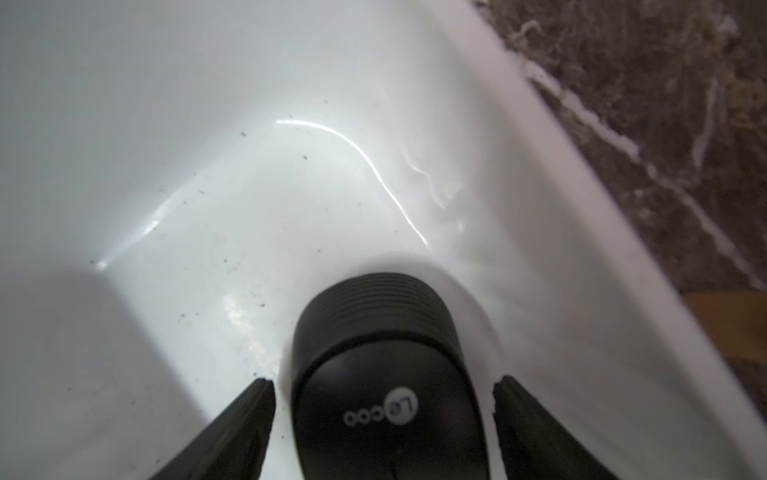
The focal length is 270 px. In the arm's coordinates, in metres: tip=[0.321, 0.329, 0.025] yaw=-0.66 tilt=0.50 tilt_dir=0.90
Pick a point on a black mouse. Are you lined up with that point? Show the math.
Black mouse: at (387, 419)
Spot straight below the gripper: (382, 394)
Offset right in the picture ≈ 0.002 m
Offset up in the picture ≈ 0.003 m
Picture right, in the arm's axes = (cos(yaw), sin(yaw)) = (cos(-0.66), sin(-0.66)) = (0.790, -0.613)
Picture up, in the arm's axes = (-sin(yaw), cos(yaw)) = (0.613, 0.790)
Move = offset right × picture right + offset up × picture up = 0.002 × (0.790, -0.613) + 0.003 × (0.613, 0.790) = (0.003, 0.001) m
Target = tip + move = (0.321, 0.329) + (0.003, 0.001) = (0.324, 0.330) m
Length of the move = √(0.003² + 0.001²) = 0.003 m
Lined up (within 0.02 m)? 0.003 < 0.02, so yes
